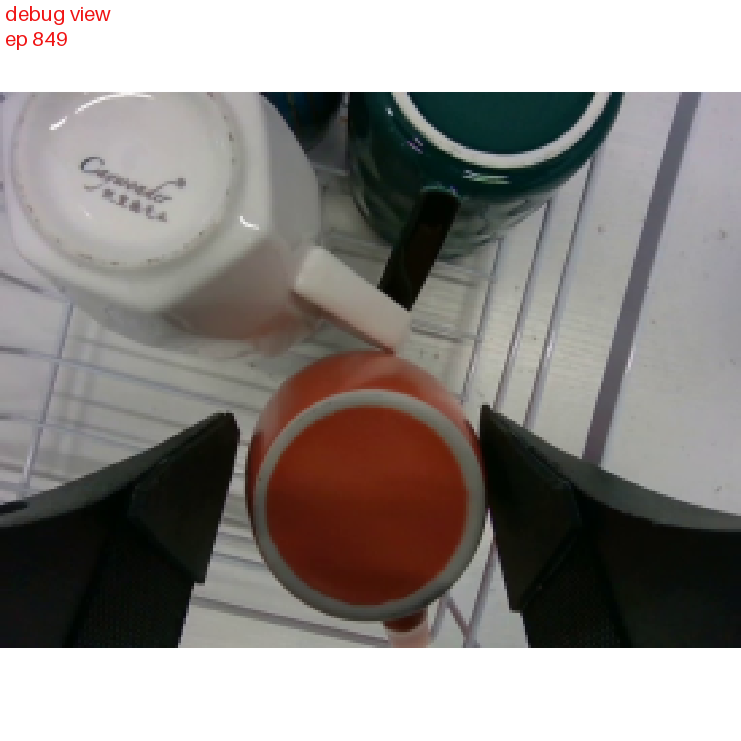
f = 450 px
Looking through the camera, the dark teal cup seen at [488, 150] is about 0.127 m away.
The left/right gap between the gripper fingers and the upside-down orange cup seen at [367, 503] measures 0.006 m to the right.
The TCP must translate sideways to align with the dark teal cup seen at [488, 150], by 0.040 m to the right.
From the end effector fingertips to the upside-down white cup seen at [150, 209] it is 0.089 m.
